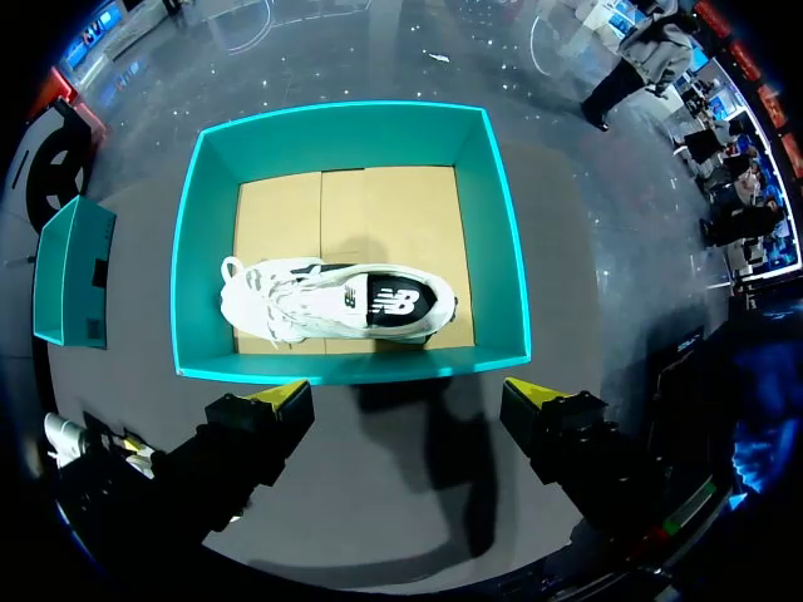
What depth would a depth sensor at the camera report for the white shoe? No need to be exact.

~25 centimeters

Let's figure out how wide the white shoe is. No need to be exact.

~8 centimeters

